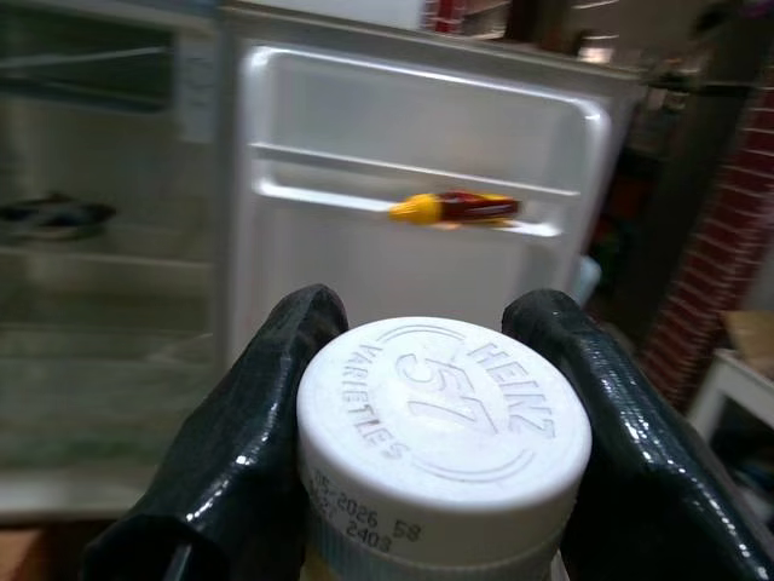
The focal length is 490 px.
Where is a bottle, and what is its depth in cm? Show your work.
Location: (440, 430)
Edges: (300, 449), (590, 449)
Size in the image = 590 - 300 = 290 px
Actual size ≈ 3.6 cm
Distance = focal length × actual size / size in the image = 490 × 3.6 / 290 = 6.1 cm
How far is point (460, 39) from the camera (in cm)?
52.0
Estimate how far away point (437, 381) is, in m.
0.066
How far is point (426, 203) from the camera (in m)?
0.504
